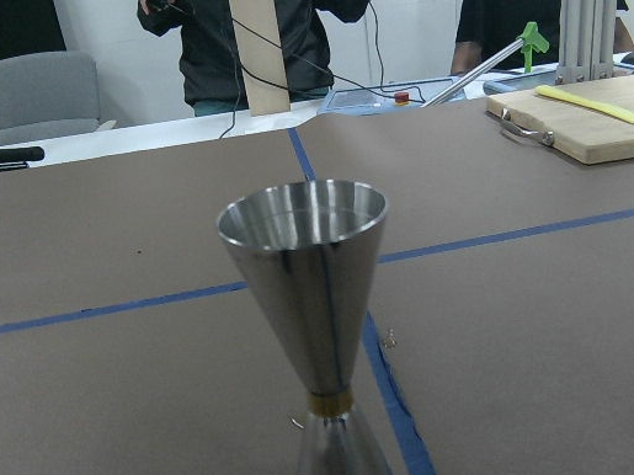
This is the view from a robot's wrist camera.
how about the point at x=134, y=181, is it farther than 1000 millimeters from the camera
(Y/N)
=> N
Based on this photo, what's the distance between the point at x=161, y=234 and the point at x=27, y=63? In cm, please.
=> approximately 202.4 centimeters
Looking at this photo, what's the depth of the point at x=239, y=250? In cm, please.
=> approximately 14.4 centimeters
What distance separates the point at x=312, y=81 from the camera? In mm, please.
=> approximately 1613 millimeters
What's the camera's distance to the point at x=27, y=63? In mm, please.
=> approximately 2153 millimeters
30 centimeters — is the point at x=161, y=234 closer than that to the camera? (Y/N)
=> N
